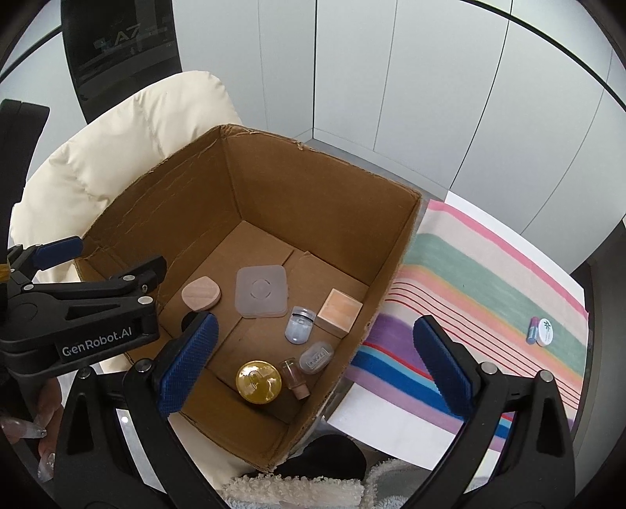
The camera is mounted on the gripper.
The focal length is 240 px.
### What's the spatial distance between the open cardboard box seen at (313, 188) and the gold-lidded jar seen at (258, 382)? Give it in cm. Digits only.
25.4

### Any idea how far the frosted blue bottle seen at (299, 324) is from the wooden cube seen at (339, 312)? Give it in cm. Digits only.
6.3

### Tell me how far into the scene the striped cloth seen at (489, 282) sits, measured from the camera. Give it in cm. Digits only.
36.6

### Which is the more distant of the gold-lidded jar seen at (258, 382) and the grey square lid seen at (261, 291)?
grey square lid

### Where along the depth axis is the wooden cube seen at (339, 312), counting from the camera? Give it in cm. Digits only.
33.1

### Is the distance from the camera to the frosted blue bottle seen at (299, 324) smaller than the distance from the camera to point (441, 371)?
No.

